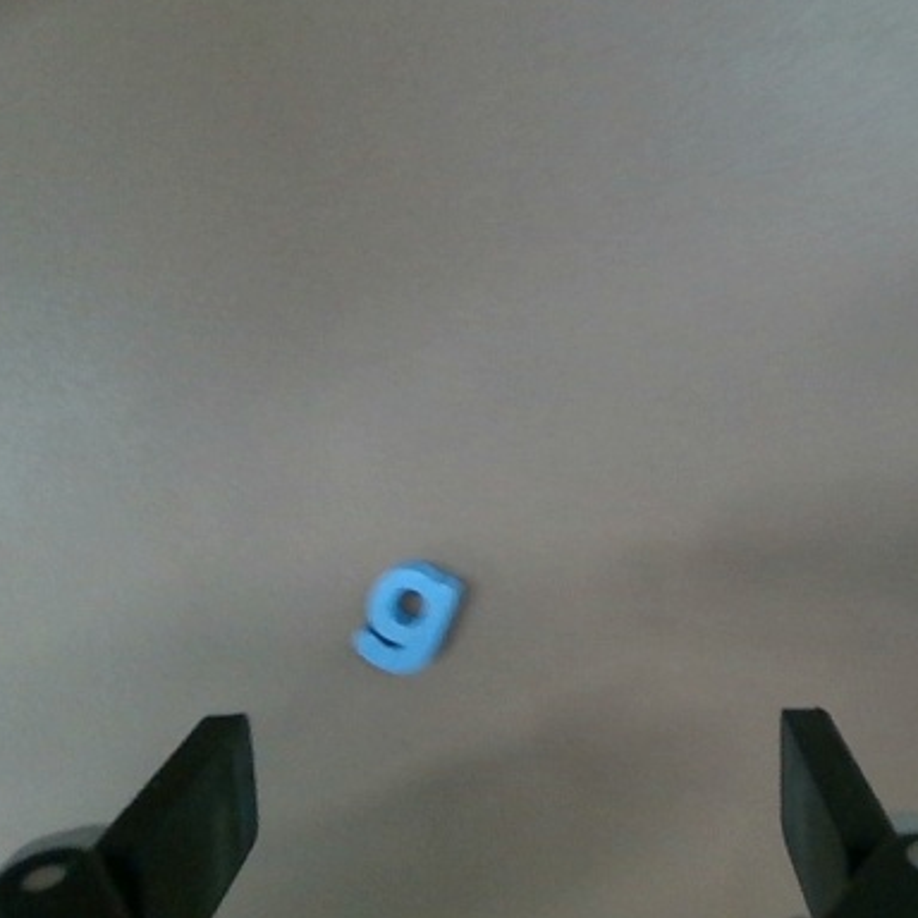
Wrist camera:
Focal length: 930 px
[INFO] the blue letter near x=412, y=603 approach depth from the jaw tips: 114mm.
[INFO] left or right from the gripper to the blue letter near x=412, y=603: Left.
